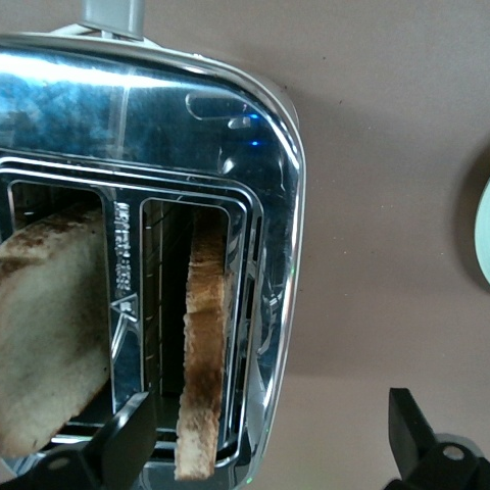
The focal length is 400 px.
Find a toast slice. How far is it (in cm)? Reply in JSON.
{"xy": [38, 295], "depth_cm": 15.9}
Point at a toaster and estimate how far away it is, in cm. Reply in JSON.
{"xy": [125, 123], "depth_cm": 14.7}
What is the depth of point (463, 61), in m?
0.312
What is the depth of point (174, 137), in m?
0.150
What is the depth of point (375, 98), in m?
0.320
